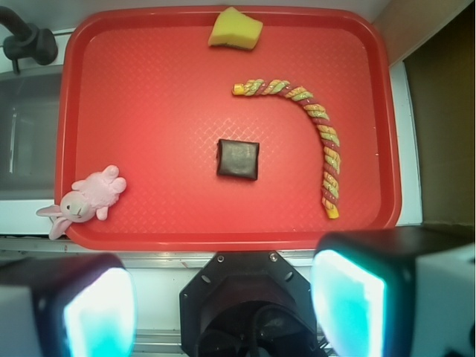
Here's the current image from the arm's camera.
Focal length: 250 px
Operator: Can you estimate how far the pink plush toy near (85, 199) is from the yellow sponge near (236, 29) (inches)? Number only.
Robot: 10.3
Operator: How broad is the black block (inches)? Number only.
Robot: 1.7
